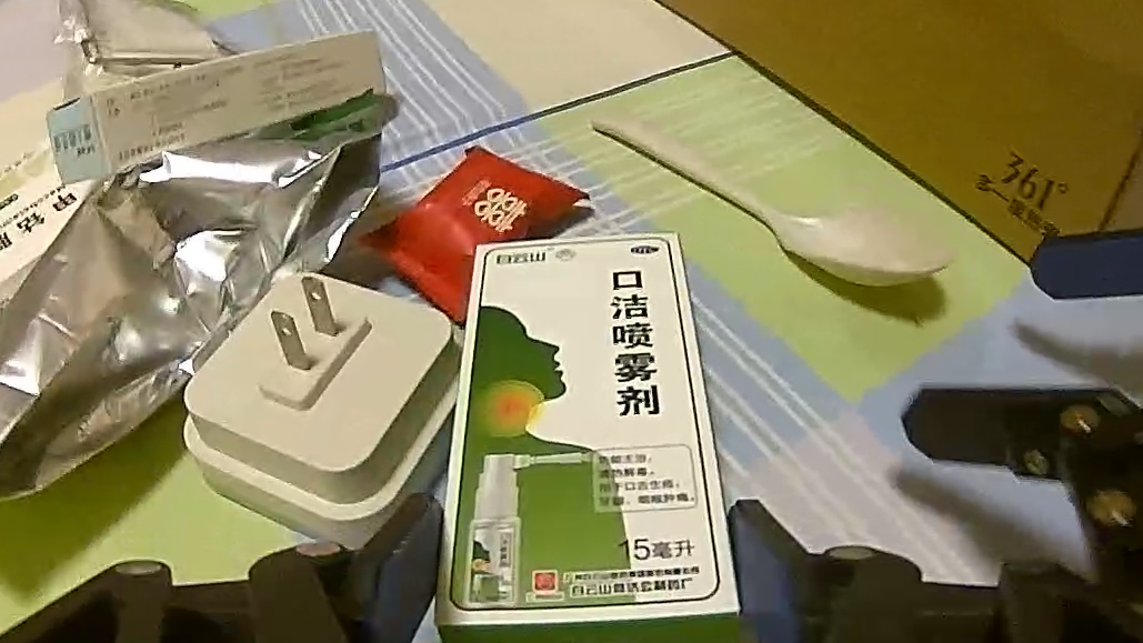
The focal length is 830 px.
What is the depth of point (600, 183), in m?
0.29
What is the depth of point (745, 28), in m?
0.35
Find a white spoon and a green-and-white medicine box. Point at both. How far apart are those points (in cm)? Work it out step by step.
White spoon: at (870, 249), depth: about 24.8 cm
Green-and-white medicine box: at (585, 554), depth: about 14.5 cm
Gap across the image: about 10.8 cm
Depth gap = 24.8 - 14.5 = 10.3 cm
Straight-line distance = sqrt(gap across the image^2 + depth gap^2) = sqrt(10.8^2 + 10.3^2) = 14.9 cm
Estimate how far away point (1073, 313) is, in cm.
25.0
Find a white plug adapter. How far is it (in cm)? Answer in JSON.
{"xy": [320, 409], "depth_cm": 18.4}
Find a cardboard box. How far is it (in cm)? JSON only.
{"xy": [1049, 18], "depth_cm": 21.6}
